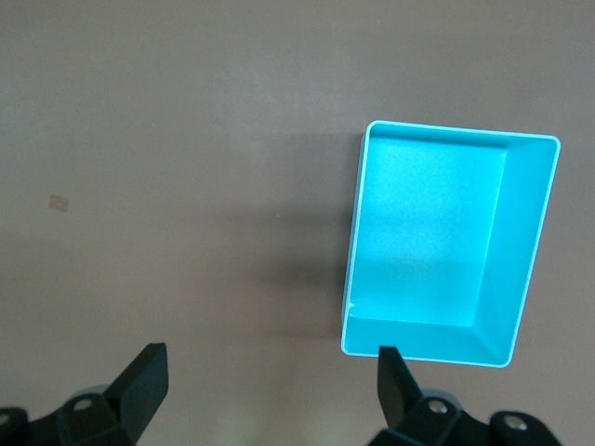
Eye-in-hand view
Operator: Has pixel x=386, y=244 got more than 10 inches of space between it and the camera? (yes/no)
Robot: Yes
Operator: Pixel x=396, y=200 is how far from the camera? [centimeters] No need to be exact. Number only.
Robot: 56
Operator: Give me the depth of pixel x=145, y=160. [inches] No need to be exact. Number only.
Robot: 22
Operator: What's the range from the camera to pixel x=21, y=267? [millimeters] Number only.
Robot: 597
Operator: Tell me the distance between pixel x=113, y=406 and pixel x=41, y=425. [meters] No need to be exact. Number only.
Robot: 0.02
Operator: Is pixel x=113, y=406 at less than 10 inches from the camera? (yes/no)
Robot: Yes
